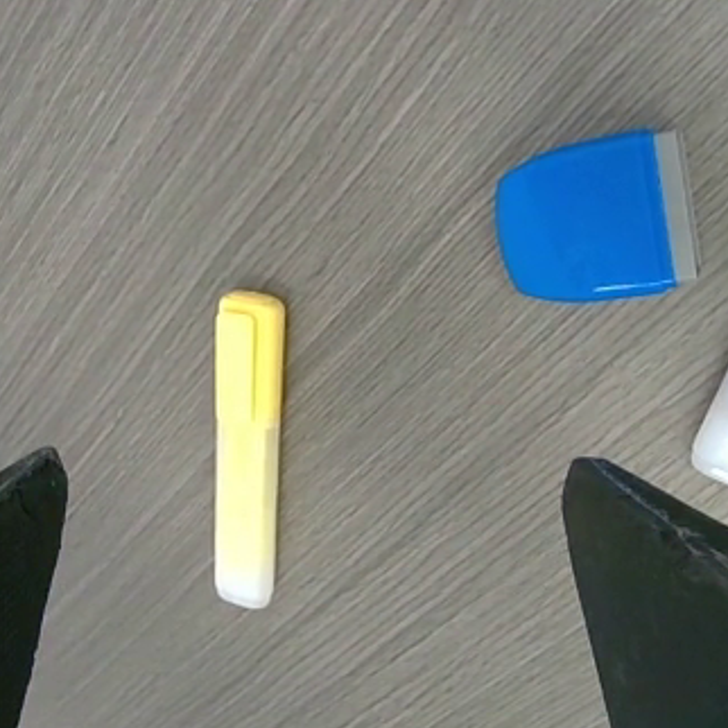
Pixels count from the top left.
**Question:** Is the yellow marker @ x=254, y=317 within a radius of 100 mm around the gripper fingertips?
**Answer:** Nope.

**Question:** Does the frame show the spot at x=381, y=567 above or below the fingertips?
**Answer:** Below.

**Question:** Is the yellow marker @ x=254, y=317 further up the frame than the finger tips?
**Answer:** Yep.

